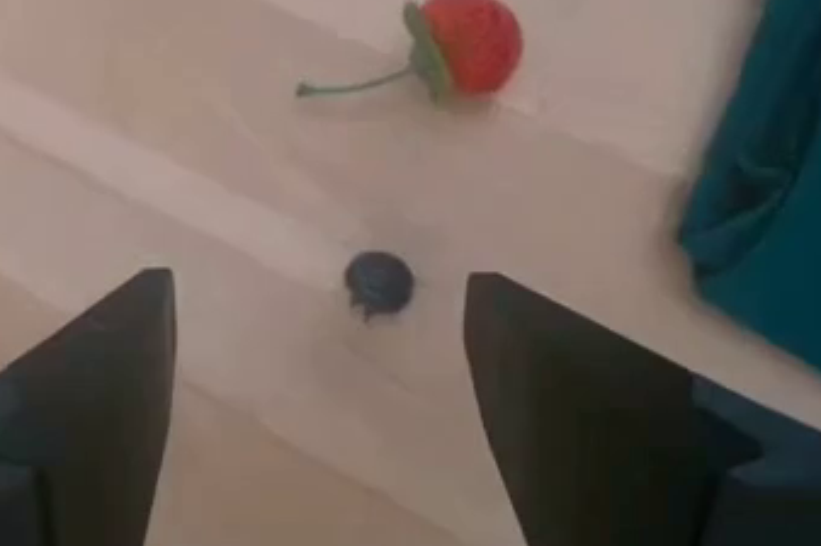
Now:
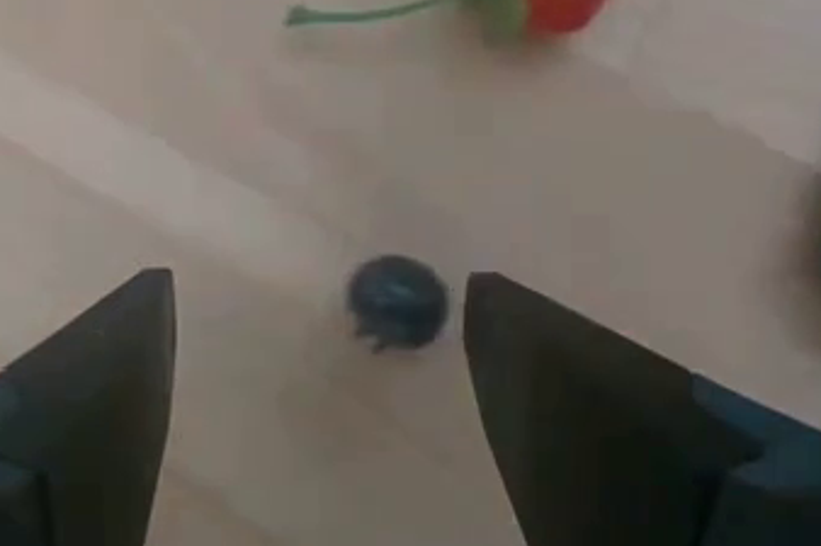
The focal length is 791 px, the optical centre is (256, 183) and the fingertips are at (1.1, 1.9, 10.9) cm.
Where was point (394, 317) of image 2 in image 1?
[376, 293]
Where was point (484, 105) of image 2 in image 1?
[440, 145]
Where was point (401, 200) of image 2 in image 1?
[381, 213]
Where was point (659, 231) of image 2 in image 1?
[561, 224]
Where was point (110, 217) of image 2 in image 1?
[180, 235]
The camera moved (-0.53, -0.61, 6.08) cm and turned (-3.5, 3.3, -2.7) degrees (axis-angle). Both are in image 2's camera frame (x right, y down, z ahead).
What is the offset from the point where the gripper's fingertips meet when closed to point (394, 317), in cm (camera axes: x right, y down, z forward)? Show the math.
Same point in image 1: (376, 293)
Lens distortion: small
Corrected for the turn = (376, 293) rotated by (3.5, -3.3, 2.7) degrees = (325, 248)
Disparity in x = 325 - 394 = -69 px
Pixels from centre = 325 - 256 = 69 px
Depth = (focal length × move right - pixels from centre × move ahead) / disparity = (791 × (-0.53) - 69 × 6.08) / (-69) = (-419.23 - 419.52) / (-69) = -838.75 / (-69) = 12.2 cm
Right of the camera = (x - centre x) × depth / focal length = (394 - 256) × 12.2 / 791 = 2.1 cm
Down from the camera = (y - centre y) × depth / focal length = (317 - 183) × 12.2 / 791 = 2.1 cm
Offset = (right, down, depth) - fingertips = (2.1, 2.1, 12.2) - (1.1, 1.9, 10.9) = (1.0, 0.2, 1.3) cm
Between the fingers? maybe
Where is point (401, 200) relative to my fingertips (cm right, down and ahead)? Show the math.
Same point in image 1: (381, 213)
Lens distortion: small
Corrected for the turn = (381, 213) rotated by (3.5, -3.3, 2.7) degrees = (334, 169)
Disparity in x = 334 - 401 = -67 px
Pixels from centre = 334 - 256 = 78 px
Depth = (focal length × move right - pixels from centre × move ahead) / disparity = (791 × (-0.53) - 78 × 6.08) / (-67) = (-419.23 - 474.24) / (-67) = -893.47 / (-67) = 13.3 cm
Right of the camera = (x - centre x) × depth / focal length = (401 - 256) × 13.3 / 791 = 2.4 cm
Down from the camera = (y - centre y) × depth / focal length = (200 - 183) × 13.3 / 791 = 0.3 cm
Offset = (right, down, depth) - fingertips = (2.4, 0.3, 13.3) - (1.1, 1.9, 10.9) = (1.3, -1.6, 2.4) cm
Between the fingers? no
